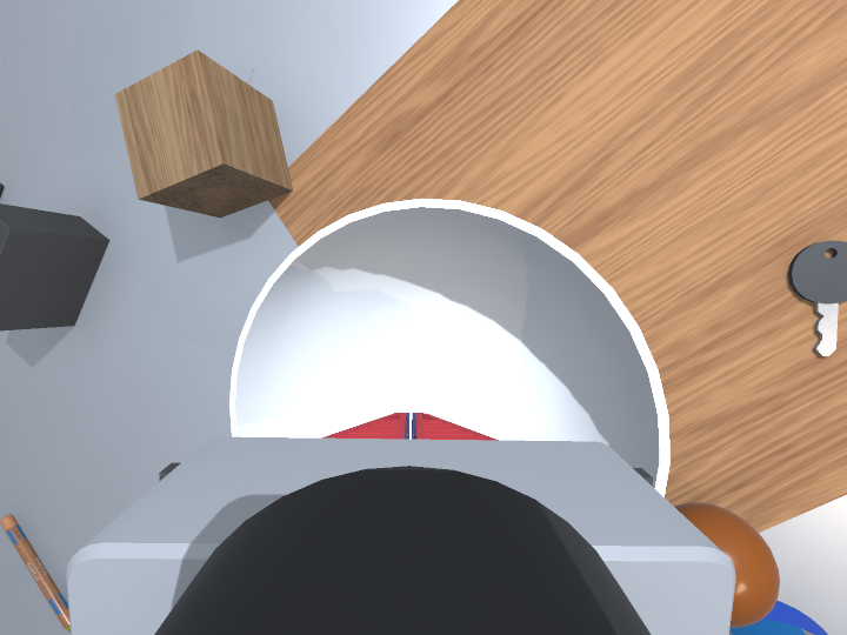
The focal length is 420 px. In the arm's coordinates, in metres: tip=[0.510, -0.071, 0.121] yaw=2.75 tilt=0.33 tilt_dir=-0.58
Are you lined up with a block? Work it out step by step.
Block: pixel (202, 139)
Going straight down, the gripper lands at: (450, 385)
Error right in the image ≈ -0.107 m
Error up in the image ≈ 0.114 m
Image right, in the arm's axes = (cos(yaw), sin(yaw)) = (cos(2.75), sin(2.75)) = (-0.924, 0.382)
Image up, in the arm's axes = (-sin(yaw), cos(yaw)) = (-0.382, -0.924)
Move = error right · image right + error up · image up = -0.107 · (-0.924, 0.382) + 0.114 · (-0.382, -0.924) = (0.055, -0.146) m
New position = tip + move = (0.510, -0.071) + (0.055, -0.146) = (0.565, -0.217) m
Length of the move = √(0.055² + (-0.146)²) = 0.156 m
Lined up (within 0.02 m)? 0.156 ≥ 0.02, so no
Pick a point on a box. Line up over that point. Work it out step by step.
Box: pixel (45, 267)
Going straight down, the gripper lands at: (450, 385)
Error right in the image ≈ -0.251 m
Error up in the image ≈ 0.057 m
Image right, in the arm's axes = (cos(yaw), sin(yaw)) = (cos(2.75), sin(2.75)) = (-0.924, 0.382)
Image up, in the arm's axes = (-sin(yaw), cos(yaw)) = (-0.382, -0.924)
Move = error right · image right + error up · image up = -0.251 · (-0.924, 0.382) + 0.057 · (-0.382, -0.924) = (0.210, -0.149) m
New position = tip + move = (0.510, -0.071) + (0.210, -0.149) = (0.720, -0.220) m
Length of the move = √(0.210² + (-0.149)²) = 0.257 m
Already lined up (within 0.02 m)? 0.257 ≥ 0.02, so no
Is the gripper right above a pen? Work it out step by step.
Pen: pixel (37, 569)
Going straight down, the gripper lands at: (450, 385)
Error right in the image ≈ -0.316 m
Error up in the image ≈ -0.168 m
Image right, in the arm's axes = (cos(yaw), sin(yaw)) = (cos(2.75), sin(2.75)) = (-0.924, 0.382)
Image up, in the arm's axes = (-sin(yaw), cos(yaw)) = (-0.382, -0.924)
Move = error right · image right + error up · image up = -0.316 · (-0.924, 0.382) + (-0.168) · (-0.382, -0.924) = (0.356, 0.035) m
New position = tip + move = (0.510, -0.071) + (0.356, 0.035) = (0.866, -0.036) m
Length of the move = √(0.356² + 0.035²) = 0.358 m
Lined up (within 0.02 m)? 0.358 ≥ 0.02, so no
